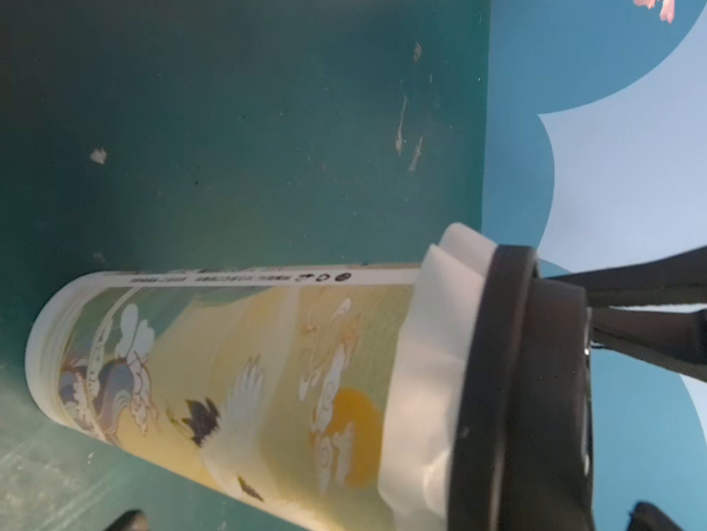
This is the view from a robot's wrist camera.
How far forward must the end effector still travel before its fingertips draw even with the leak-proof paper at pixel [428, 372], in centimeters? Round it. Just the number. 1
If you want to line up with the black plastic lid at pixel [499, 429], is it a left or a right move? right
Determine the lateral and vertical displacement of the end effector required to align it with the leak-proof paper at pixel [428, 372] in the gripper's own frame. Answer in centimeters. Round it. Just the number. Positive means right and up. [1, 2]
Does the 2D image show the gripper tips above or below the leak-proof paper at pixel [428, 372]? below
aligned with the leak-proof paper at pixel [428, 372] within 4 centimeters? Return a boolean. true
